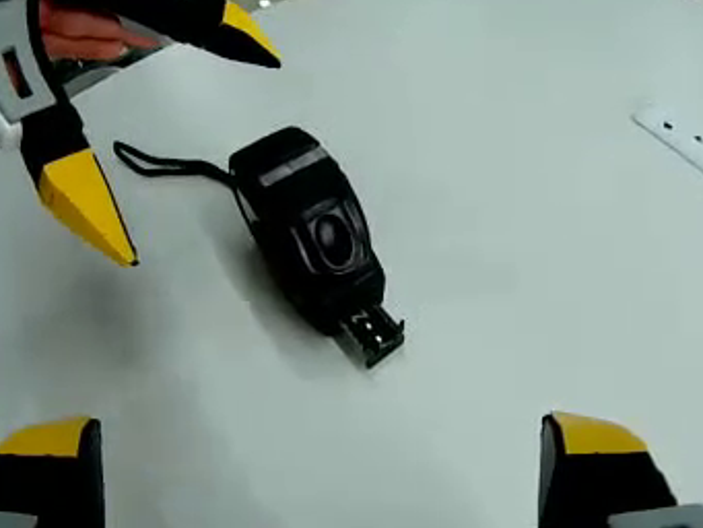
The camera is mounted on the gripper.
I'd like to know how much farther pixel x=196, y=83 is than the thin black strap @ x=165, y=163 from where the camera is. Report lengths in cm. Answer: 7.7 cm behind.
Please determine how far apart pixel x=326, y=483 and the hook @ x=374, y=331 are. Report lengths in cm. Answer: I'd say 7.8 cm.
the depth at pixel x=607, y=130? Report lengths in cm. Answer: The depth is 30.3 cm.
